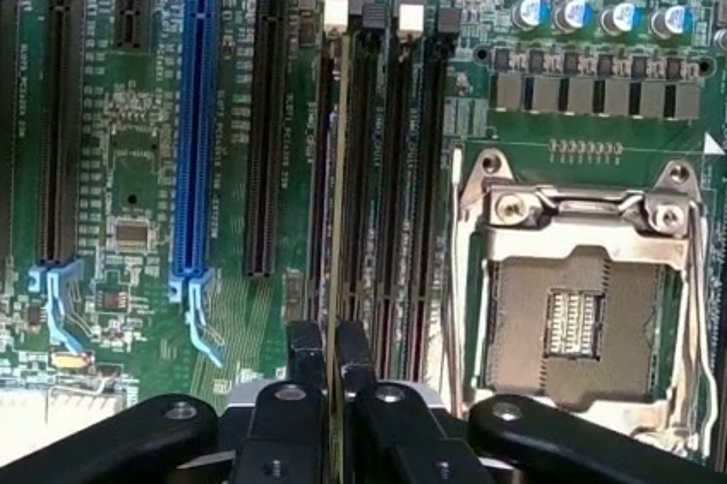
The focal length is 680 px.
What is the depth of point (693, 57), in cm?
19.9
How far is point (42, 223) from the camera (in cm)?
19.6
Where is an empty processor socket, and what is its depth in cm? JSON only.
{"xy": [582, 314], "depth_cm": 20.2}
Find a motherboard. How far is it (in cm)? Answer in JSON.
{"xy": [119, 194], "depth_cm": 20.6}
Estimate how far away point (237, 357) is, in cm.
20.8
